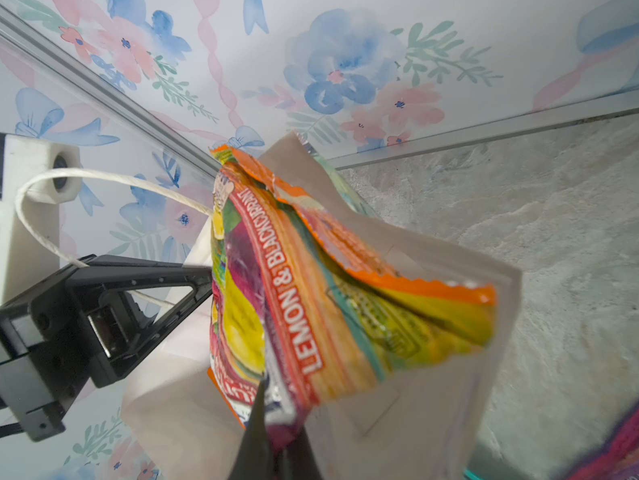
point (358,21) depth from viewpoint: 12.5 inches.
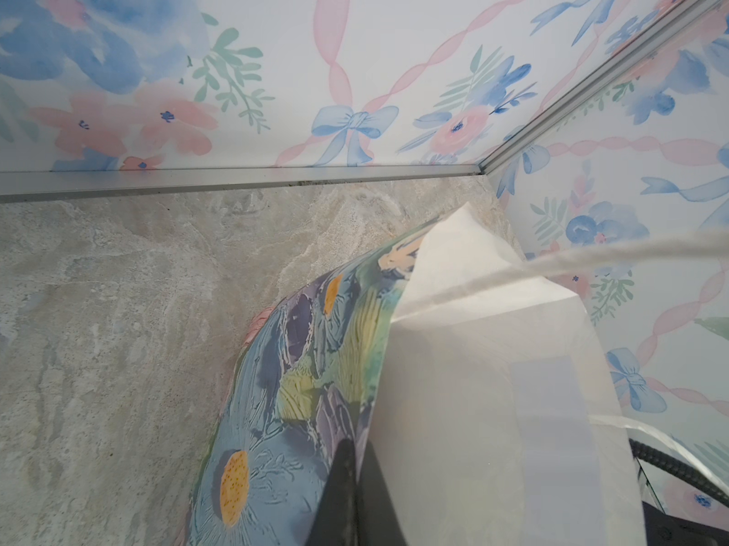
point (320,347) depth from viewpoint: 4.9 inches.
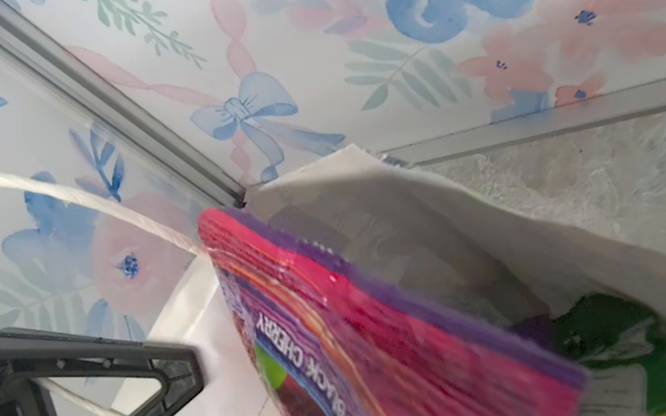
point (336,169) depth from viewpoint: 6.6 inches.
